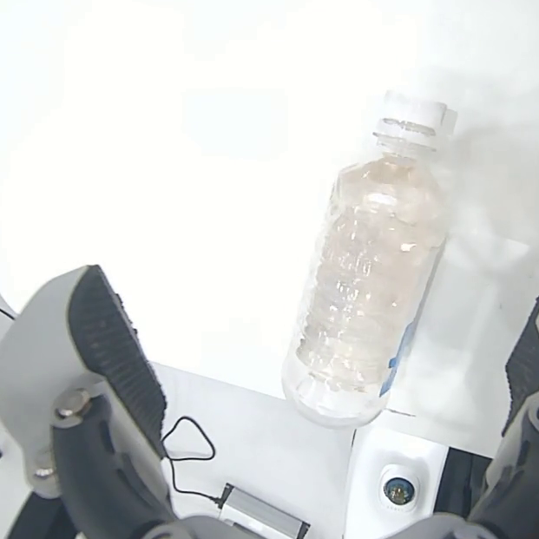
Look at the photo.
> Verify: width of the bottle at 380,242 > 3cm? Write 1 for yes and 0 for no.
1
